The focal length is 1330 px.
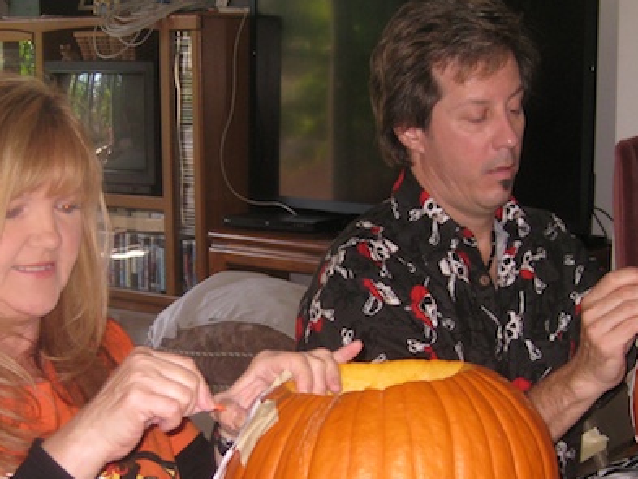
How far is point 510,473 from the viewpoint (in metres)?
1.16

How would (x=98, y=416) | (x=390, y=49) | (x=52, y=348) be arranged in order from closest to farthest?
(x=98, y=416) → (x=52, y=348) → (x=390, y=49)

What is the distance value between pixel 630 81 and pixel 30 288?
10.2ft

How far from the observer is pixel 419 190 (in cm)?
204

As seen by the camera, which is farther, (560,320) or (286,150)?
(286,150)

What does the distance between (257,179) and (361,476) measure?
491cm

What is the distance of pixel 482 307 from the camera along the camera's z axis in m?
2.00

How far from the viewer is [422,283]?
6.36 ft

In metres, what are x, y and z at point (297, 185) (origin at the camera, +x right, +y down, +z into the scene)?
(-0.09, -0.23, 5.86)

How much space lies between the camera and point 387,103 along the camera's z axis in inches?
81.7

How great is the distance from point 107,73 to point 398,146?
4523mm

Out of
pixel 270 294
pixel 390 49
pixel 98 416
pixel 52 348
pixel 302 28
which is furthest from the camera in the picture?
pixel 302 28

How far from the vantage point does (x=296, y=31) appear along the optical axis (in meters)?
5.71

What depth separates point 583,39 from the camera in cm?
469

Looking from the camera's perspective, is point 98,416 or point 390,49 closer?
point 98,416

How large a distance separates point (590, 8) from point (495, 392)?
3649 mm

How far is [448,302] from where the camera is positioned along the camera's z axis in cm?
194

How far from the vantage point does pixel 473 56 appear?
78.6 inches

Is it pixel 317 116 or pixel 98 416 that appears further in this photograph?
pixel 317 116

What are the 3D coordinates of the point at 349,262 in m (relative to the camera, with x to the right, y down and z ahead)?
(0.04, 0.03, 1.90)

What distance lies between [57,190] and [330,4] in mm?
4314

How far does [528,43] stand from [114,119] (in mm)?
4555

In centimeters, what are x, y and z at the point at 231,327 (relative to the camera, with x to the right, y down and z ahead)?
(-17, 17, 257)
